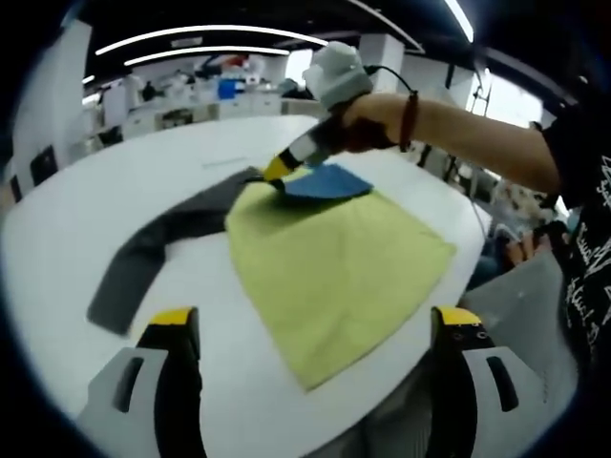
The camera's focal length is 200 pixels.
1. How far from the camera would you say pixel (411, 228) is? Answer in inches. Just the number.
14.5
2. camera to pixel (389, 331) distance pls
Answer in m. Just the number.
0.199
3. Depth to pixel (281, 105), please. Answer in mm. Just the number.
2247
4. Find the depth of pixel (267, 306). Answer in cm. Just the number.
21.0
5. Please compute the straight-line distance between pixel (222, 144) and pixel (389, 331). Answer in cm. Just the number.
66.9
